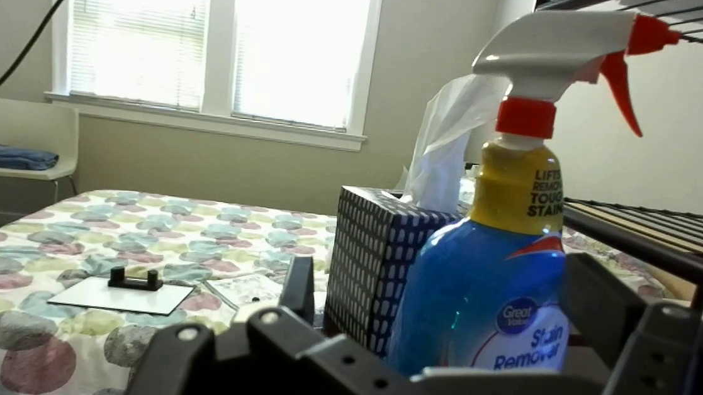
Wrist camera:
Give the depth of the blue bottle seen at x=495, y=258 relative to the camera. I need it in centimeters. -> About 25.5 centimeters.
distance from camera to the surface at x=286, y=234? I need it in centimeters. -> About 199.0 centimeters.
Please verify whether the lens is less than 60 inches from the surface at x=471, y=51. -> No.
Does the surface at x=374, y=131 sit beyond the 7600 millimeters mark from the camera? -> No.
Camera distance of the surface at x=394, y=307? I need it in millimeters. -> About 366 millimeters.
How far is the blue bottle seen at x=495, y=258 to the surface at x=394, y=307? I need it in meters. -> About 0.131 meters.
